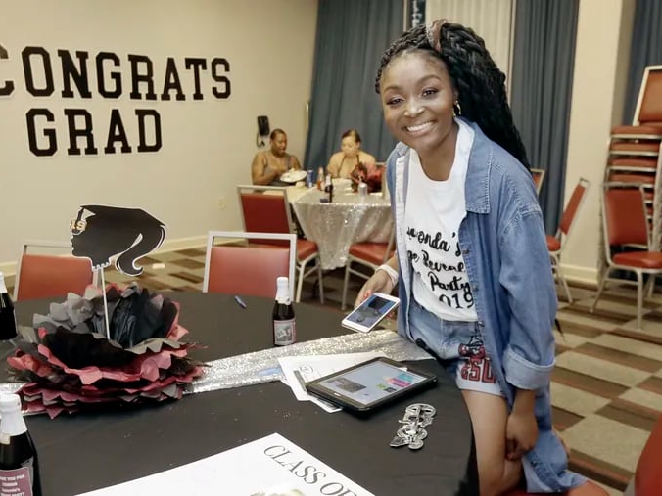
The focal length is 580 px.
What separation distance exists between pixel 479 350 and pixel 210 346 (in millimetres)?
639

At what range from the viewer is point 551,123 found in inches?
187

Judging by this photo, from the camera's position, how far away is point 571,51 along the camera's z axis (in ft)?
14.8

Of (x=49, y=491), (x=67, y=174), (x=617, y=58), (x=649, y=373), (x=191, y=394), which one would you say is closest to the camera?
(x=49, y=491)

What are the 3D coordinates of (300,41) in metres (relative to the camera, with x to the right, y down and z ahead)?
(-0.35, -2.35, 6.56)

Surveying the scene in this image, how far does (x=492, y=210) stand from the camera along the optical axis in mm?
1250

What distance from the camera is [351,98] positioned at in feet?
20.5

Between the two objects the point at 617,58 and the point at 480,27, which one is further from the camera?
the point at 480,27

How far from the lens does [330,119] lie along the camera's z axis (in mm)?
6496

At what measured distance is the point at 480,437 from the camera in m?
1.24

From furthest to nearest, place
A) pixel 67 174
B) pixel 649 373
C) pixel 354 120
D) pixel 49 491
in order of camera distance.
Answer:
pixel 354 120 > pixel 67 174 > pixel 649 373 > pixel 49 491

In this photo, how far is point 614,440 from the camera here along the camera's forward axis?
230cm

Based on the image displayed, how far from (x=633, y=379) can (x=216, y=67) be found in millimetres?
4683

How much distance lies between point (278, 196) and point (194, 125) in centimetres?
258

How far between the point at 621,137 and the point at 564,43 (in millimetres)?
1005

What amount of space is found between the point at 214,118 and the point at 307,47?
1.53 m

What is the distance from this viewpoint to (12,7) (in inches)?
178

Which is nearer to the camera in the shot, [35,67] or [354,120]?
[35,67]

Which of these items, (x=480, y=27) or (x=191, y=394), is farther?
(x=480, y=27)

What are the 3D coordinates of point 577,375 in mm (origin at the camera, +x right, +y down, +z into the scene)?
(1245, 644, 2920)

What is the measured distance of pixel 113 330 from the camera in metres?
1.19

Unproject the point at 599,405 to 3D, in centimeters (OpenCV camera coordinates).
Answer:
(121, 71, 260)

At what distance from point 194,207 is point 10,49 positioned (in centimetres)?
210
